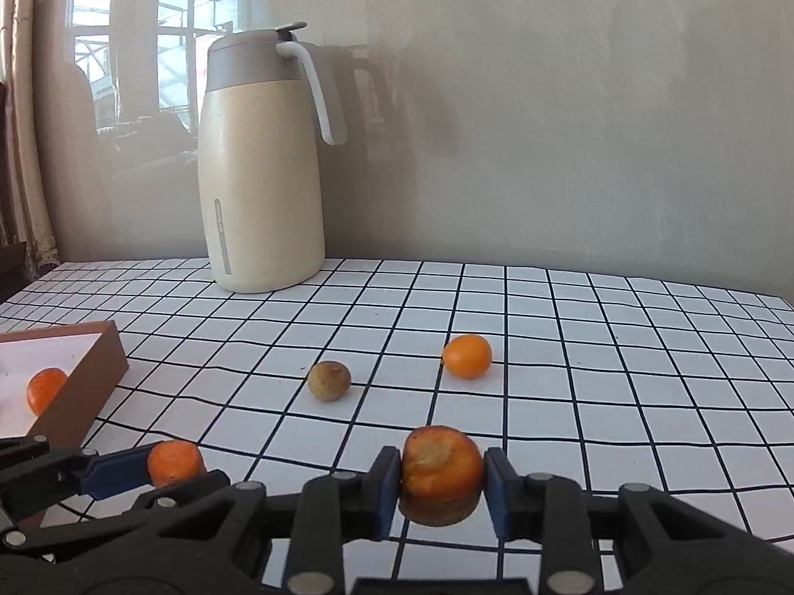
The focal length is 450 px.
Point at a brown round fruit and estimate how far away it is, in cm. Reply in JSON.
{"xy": [329, 377], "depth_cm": 27.7}
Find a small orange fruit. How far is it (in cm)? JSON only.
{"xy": [468, 356], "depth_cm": 29.7}
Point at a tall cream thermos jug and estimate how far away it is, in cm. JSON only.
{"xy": [260, 190], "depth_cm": 37.7}
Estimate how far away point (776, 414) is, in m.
0.268
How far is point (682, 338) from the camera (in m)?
0.366
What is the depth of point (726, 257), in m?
0.469
